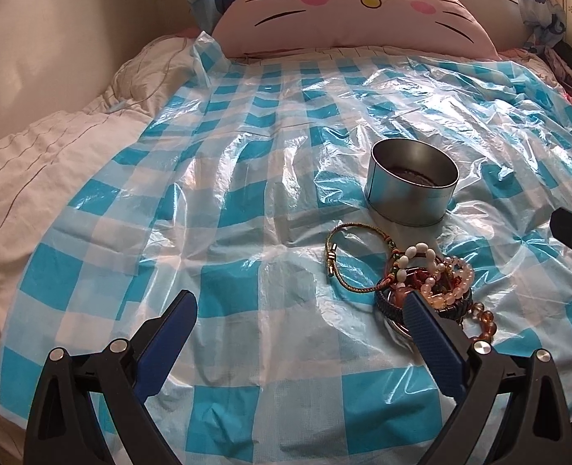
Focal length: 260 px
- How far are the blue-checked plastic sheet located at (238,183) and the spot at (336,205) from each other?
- 12.6 cm
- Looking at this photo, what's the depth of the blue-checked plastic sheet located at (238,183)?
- 30.3 cm
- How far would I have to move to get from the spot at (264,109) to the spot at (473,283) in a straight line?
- 45.6 cm
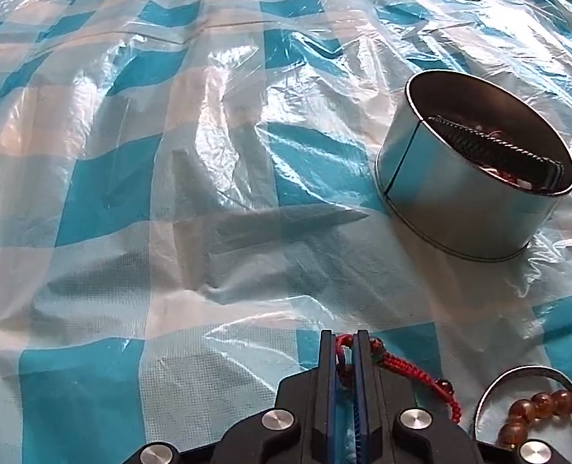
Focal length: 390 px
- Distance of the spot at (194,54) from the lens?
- 23.7 cm
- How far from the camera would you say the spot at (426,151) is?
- 15.5 cm
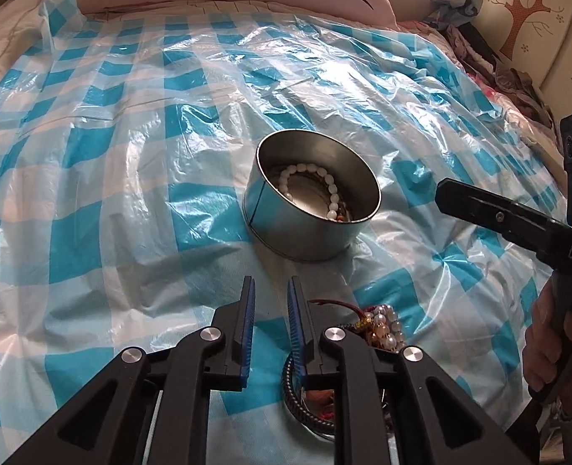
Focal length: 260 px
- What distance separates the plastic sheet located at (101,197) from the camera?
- 15.6 cm
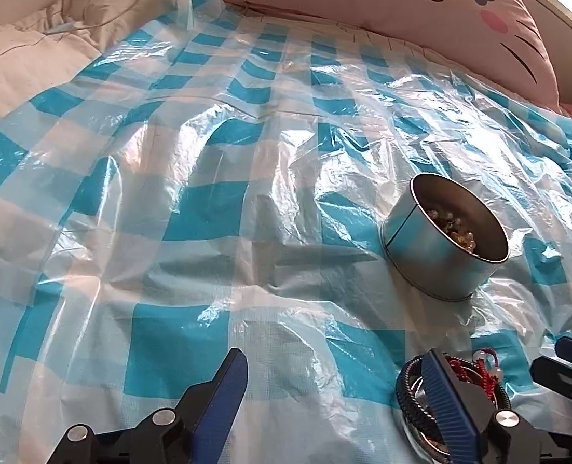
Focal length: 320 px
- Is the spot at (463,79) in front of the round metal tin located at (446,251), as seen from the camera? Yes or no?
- no
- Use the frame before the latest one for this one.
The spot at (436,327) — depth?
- 17.1 cm
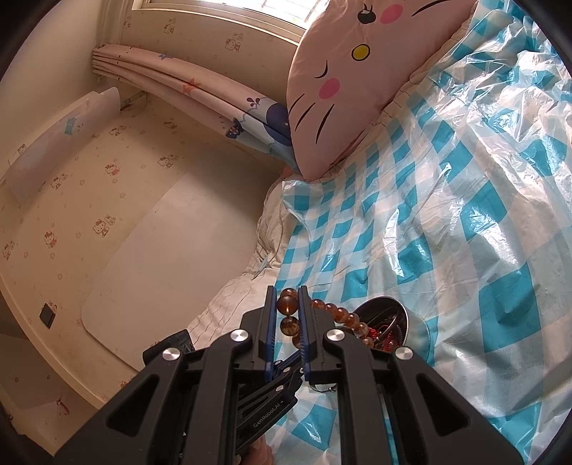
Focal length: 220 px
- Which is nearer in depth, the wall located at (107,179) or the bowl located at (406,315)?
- the bowl
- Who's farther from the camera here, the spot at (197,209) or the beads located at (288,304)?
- the spot at (197,209)
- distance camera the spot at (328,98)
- 67.3 cm
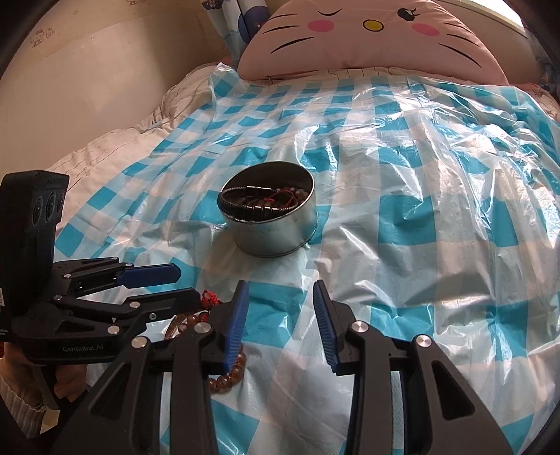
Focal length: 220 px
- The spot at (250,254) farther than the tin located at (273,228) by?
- 3.3 cm
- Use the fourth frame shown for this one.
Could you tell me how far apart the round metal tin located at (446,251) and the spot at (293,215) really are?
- 10.8 cm
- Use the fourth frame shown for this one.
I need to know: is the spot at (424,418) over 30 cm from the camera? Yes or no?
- no
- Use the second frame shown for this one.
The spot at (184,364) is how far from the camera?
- 11.8 cm
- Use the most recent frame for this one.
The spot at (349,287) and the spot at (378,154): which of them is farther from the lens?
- the spot at (378,154)
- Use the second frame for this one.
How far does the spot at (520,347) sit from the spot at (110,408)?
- 16.1 cm
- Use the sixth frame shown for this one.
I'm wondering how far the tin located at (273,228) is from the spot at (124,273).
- 13.6 cm
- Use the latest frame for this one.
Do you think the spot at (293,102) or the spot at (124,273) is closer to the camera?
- the spot at (124,273)
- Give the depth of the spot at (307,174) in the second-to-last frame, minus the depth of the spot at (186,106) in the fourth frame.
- 62.7 cm
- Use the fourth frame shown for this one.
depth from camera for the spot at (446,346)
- 18.3 cm
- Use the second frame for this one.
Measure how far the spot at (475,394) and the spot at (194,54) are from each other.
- 25.1 cm
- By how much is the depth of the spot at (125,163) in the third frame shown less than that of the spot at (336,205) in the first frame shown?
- 7.3 cm
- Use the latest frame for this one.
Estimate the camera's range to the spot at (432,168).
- 19.0 cm
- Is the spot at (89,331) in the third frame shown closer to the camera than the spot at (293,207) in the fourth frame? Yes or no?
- yes
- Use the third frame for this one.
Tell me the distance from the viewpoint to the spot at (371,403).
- 5.0 cm
